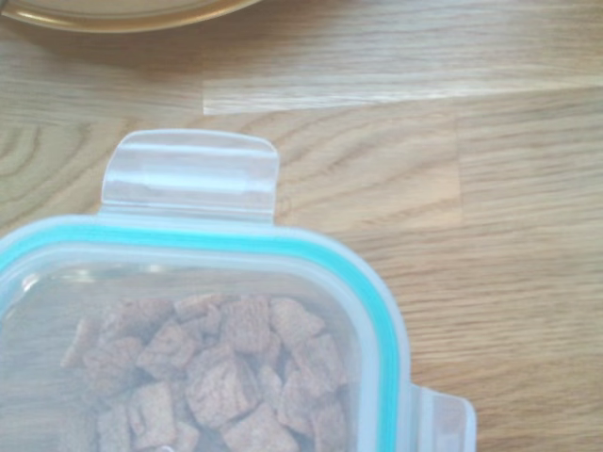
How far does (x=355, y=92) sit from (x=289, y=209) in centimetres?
5.4

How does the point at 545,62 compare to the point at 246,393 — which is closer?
the point at 246,393

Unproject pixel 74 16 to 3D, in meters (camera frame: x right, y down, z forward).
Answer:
(-0.089, -0.081, 0.216)

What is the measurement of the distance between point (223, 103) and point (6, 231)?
101 mm

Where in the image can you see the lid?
(212, 240)

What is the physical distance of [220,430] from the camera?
190 mm

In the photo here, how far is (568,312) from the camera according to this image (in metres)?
0.209

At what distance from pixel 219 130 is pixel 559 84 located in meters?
0.134

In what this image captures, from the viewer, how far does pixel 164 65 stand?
0.233m

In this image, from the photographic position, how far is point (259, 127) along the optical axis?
0.745 ft

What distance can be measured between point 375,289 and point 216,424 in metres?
0.074

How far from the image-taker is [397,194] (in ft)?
0.721

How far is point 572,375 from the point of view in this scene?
0.675ft

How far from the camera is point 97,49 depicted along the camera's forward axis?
23.6 centimetres

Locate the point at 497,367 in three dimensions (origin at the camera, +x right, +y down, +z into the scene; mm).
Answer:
(69, 51, 208)

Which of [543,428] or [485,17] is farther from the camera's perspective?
[485,17]

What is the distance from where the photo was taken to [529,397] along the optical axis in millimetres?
206
